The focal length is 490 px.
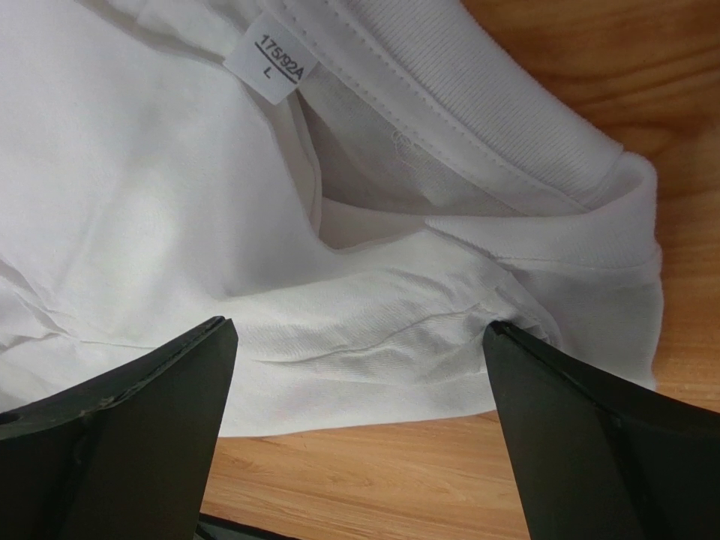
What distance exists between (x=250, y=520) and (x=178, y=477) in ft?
1.387

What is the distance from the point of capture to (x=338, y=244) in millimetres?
143

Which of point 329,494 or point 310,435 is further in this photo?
point 329,494

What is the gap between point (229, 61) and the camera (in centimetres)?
11.0

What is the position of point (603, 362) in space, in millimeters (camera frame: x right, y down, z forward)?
(70, 27, 139)

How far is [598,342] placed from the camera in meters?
0.134

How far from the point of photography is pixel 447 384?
17.1 cm

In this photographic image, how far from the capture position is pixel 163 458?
0.320 feet

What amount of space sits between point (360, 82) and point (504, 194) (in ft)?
0.136

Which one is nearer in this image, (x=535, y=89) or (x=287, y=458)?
(x=535, y=89)

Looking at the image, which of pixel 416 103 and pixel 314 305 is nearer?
pixel 416 103

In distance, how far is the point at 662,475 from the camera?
6.1cm

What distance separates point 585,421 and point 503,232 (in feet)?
0.161

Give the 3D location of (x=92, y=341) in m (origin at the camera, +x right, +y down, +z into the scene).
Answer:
(-0.141, 0.038, 0.253)

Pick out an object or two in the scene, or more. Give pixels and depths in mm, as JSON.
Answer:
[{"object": "ribbed collar", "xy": [496, 101], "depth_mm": 99}]

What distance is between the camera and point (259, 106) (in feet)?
0.383

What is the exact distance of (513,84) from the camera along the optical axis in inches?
3.75

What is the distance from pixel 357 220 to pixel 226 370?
0.192 ft
